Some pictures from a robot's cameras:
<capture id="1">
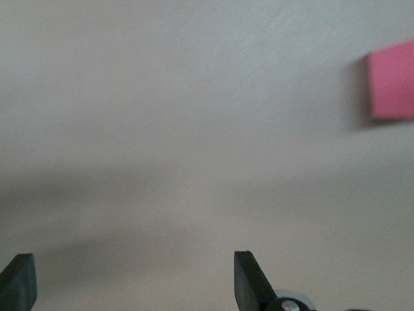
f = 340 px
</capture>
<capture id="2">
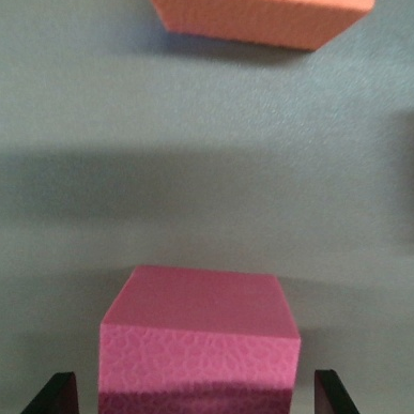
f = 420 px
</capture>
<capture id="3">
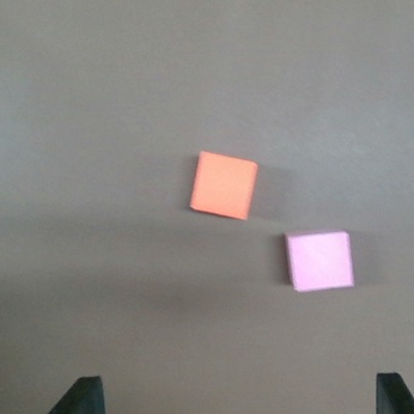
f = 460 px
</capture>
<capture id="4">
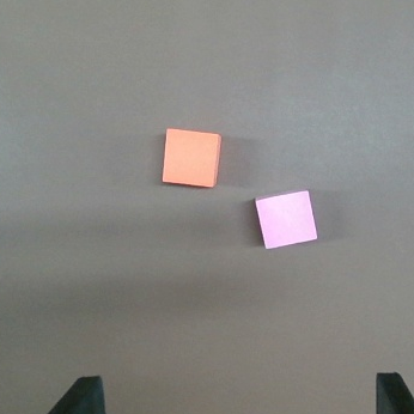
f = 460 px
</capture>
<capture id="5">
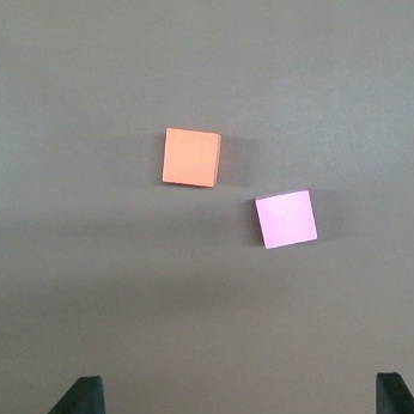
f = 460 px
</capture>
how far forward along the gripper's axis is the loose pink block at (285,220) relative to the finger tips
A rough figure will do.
38 centimeters

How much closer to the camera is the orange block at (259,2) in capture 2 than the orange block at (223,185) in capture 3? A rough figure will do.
39 centimeters

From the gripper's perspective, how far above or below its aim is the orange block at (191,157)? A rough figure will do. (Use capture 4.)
up 8 centimeters

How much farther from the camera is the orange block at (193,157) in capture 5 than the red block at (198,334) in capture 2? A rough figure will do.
41 centimeters

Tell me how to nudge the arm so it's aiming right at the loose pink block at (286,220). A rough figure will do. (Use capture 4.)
right 3 centimeters and up 1 centimeter

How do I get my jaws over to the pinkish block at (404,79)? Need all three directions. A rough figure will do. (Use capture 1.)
right 21 centimeters, up 9 centimeters and forward 11 centimeters

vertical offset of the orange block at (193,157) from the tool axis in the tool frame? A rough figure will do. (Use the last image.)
up 8 centimeters

